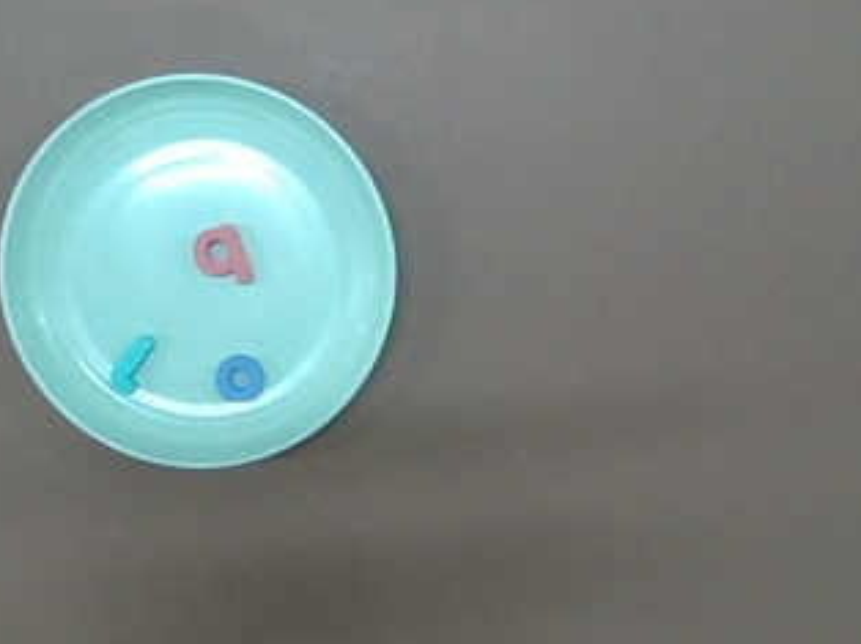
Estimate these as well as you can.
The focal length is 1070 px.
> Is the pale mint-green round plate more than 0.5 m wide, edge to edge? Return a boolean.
False
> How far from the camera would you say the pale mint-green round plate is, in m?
About 0.556 m from the camera.
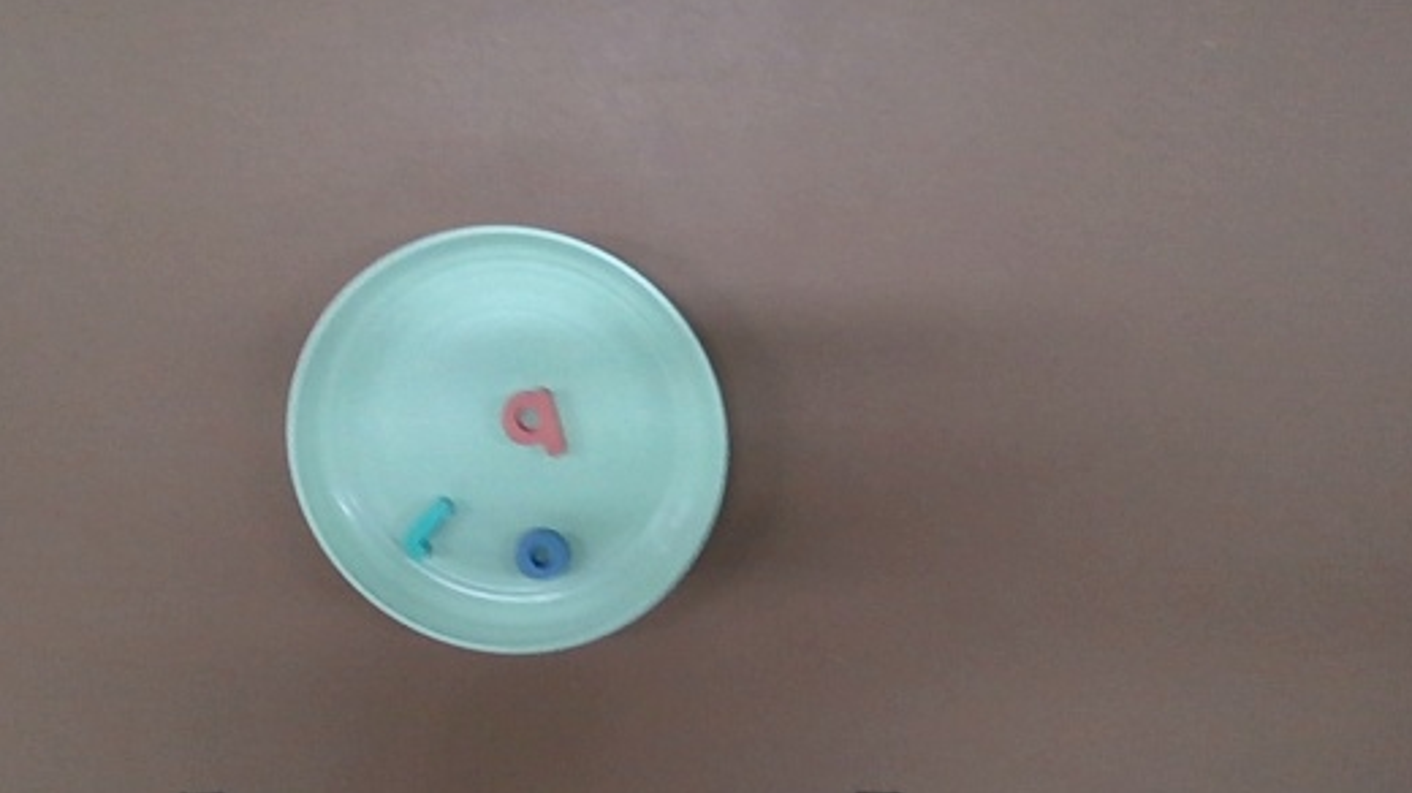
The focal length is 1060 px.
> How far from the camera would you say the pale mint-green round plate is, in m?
About 0.482 m from the camera.
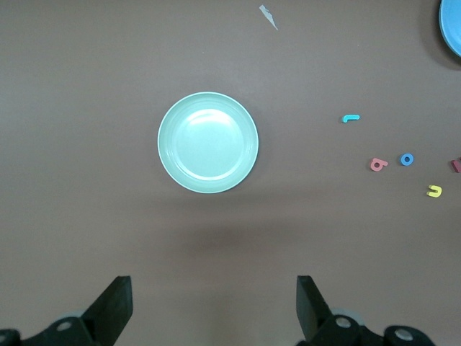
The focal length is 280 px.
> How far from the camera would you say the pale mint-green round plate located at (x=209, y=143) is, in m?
About 0.568 m from the camera.
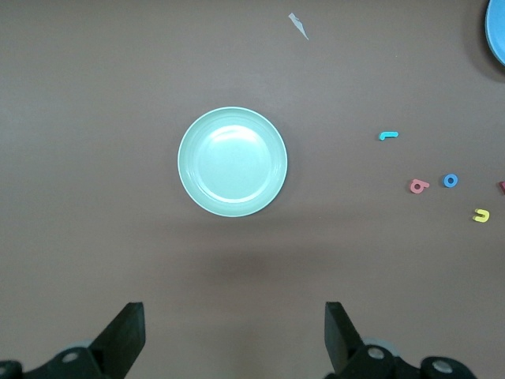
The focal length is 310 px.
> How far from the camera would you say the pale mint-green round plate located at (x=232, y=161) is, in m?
About 0.571 m from the camera.
